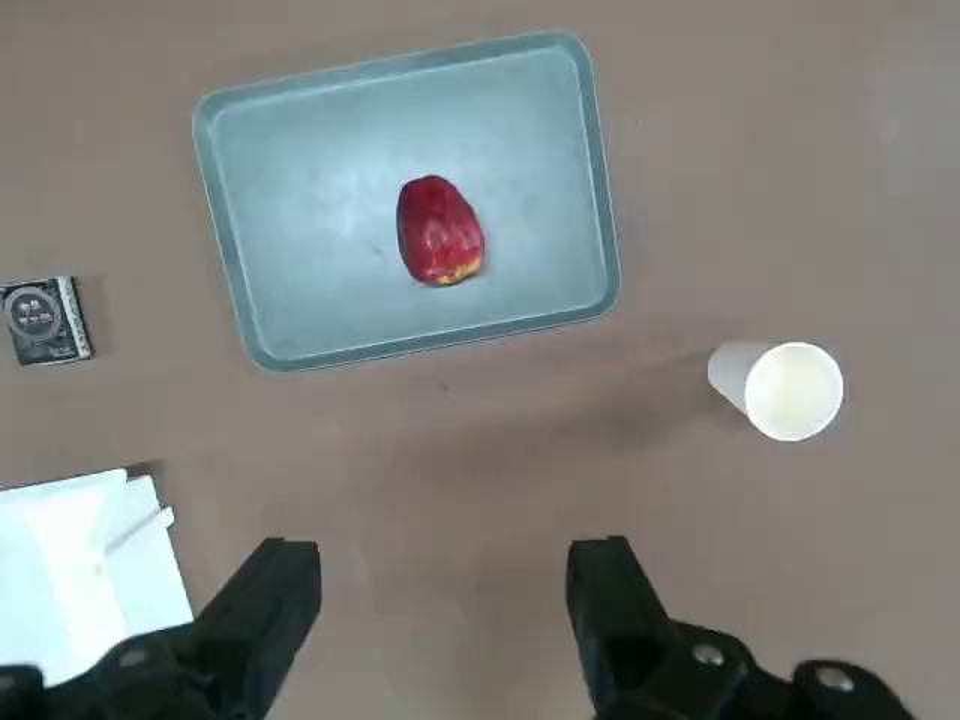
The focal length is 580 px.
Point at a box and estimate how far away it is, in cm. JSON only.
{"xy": [75, 570], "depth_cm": 56.2}
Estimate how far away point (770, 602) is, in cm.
59.5
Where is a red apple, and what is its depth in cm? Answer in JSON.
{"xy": [438, 231], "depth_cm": 45.8}
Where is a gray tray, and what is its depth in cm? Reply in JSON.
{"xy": [302, 180], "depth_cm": 51.5}
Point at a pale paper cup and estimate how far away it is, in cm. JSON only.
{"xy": [780, 390], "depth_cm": 44.8}
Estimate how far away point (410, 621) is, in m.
0.591
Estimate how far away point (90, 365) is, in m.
0.541
